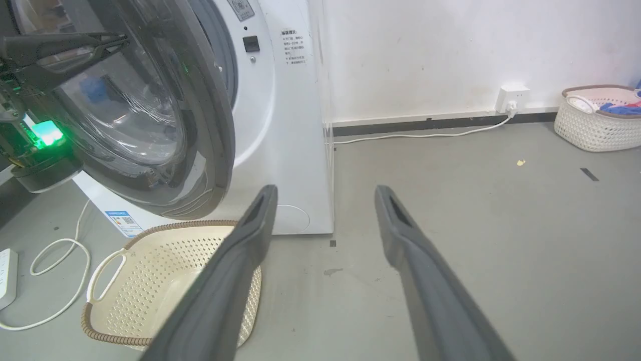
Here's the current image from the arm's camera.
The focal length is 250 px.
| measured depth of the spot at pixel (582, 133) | 0.81 metres. |
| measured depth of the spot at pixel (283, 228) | 0.64 metres. |
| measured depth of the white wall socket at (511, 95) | 0.90 metres. |
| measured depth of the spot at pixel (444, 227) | 0.66 metres. |
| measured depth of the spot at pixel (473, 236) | 0.62 metres. |
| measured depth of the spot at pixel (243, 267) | 0.08 metres. |
